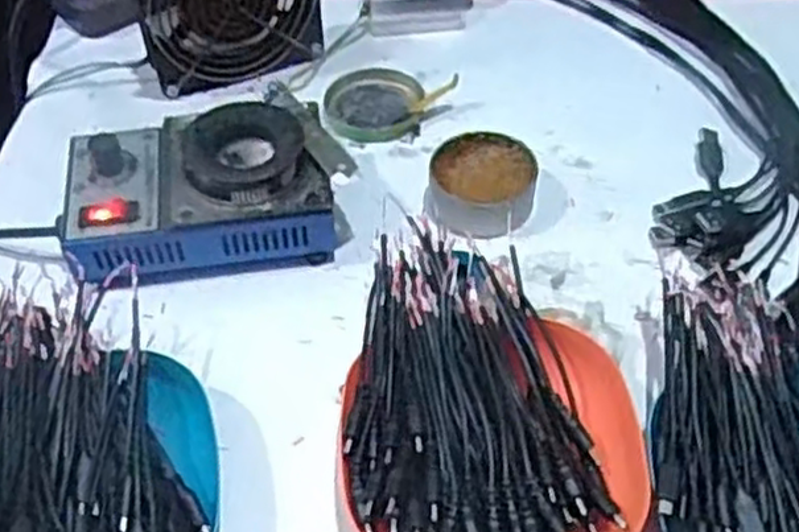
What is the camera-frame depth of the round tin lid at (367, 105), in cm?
62.4
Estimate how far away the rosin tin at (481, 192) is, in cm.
55.3
